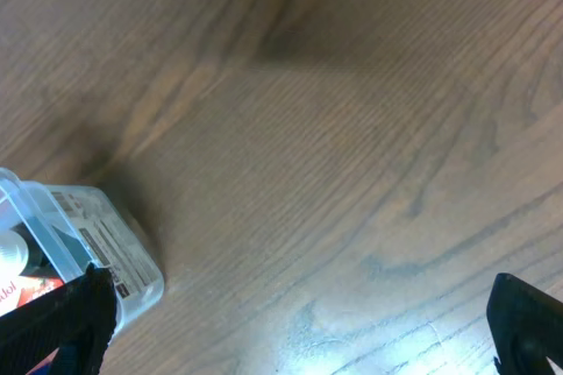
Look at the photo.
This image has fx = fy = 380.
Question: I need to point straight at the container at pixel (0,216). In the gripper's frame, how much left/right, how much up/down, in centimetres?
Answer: left by 19.2cm, then down by 5.8cm

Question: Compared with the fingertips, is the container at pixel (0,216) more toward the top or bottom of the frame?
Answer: top

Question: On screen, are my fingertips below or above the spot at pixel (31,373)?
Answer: above

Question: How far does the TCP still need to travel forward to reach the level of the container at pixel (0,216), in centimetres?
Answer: 12.9cm

